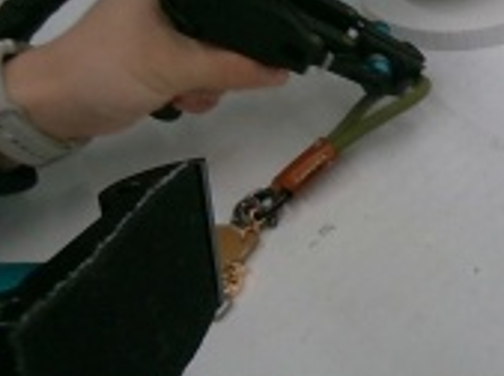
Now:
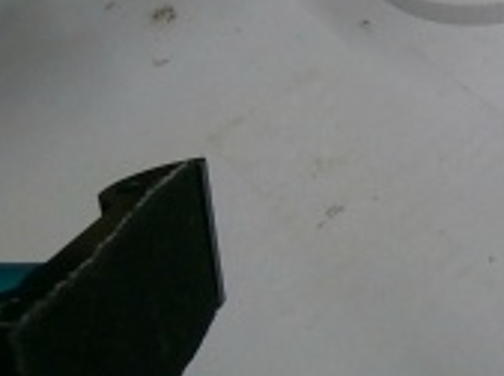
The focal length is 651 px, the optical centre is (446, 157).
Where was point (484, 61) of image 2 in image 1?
[468, 83]
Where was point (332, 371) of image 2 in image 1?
out of view
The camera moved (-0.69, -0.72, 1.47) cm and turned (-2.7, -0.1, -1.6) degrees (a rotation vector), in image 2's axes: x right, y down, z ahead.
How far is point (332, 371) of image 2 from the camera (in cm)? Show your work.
Match in image 1: out of view, so can't triangulate
Depth by eye ~ 26.5 cm
